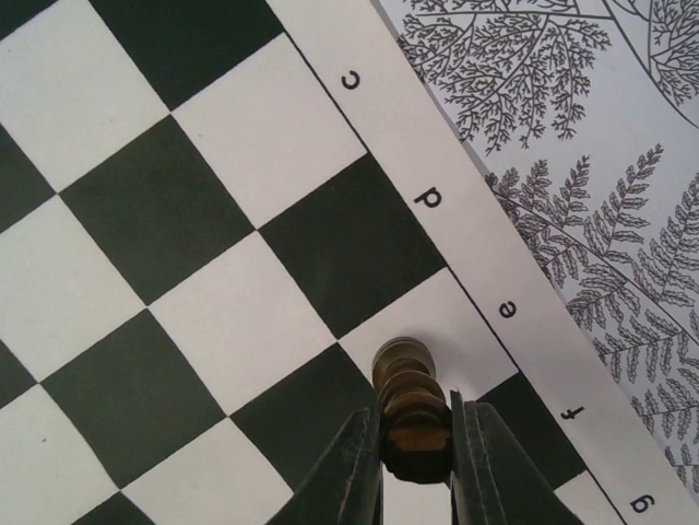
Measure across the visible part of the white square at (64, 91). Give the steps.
True span ~ 3.7 cm
Opposite edges: (19, 29), (111, 154)
Apparent span = sqrt((111 - 19)**2 + (154 - 29)**2) = 155 px
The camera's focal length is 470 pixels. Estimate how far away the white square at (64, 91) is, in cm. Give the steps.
Depth = focal length * true span / apparent span = 470 * 3.7 / 155 = 11.2 cm
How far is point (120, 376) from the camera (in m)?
0.128
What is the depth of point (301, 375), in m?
0.130
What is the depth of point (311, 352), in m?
0.129
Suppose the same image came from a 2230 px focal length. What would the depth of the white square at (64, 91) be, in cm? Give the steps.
Depth = focal length * true span / apparent span = 2230 * 3.7 / 155 = 53.2 cm
